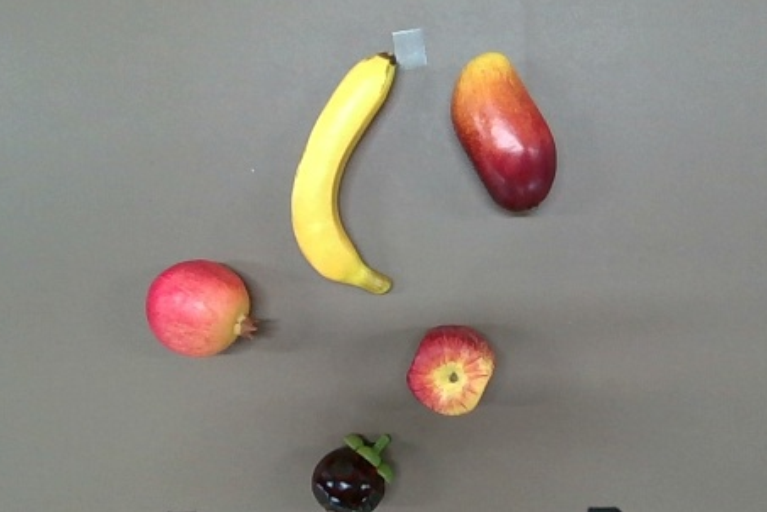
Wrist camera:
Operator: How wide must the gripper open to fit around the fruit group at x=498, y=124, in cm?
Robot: I'd say 6.1cm.
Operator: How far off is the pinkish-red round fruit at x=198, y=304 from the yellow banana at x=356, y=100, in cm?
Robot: My estimate is 19.6cm.
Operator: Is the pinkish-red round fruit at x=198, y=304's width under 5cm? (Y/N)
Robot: N
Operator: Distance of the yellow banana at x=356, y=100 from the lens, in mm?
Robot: 502mm or so.
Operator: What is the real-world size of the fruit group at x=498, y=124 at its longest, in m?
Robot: My estimate is 0.117m.
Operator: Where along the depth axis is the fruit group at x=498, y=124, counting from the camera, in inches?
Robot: Somewhere near 18.8in.
